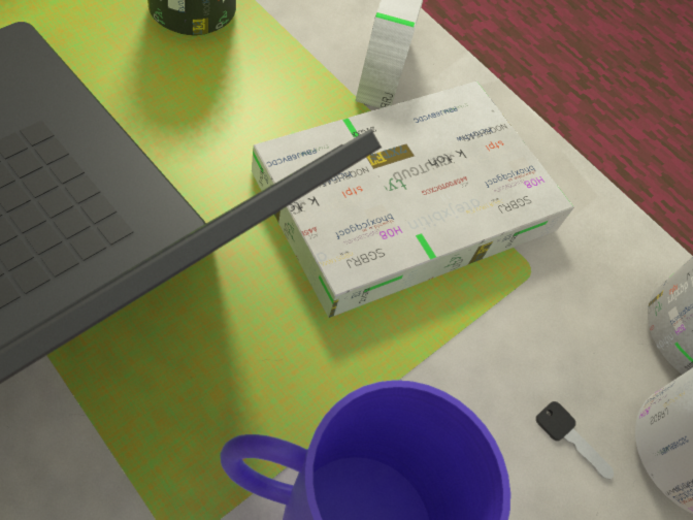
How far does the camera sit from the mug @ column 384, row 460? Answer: Roughly 15 inches from the viewpoint.
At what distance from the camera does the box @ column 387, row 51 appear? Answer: It's 19 inches away.
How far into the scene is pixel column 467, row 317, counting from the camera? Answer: Its depth is about 18 inches.
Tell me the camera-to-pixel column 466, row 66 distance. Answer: 22 inches or so.
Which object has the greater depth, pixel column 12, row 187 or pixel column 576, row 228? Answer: Pixel column 576, row 228 is the more distant one.
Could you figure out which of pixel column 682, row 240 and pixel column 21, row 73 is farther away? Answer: Looks like pixel column 682, row 240.
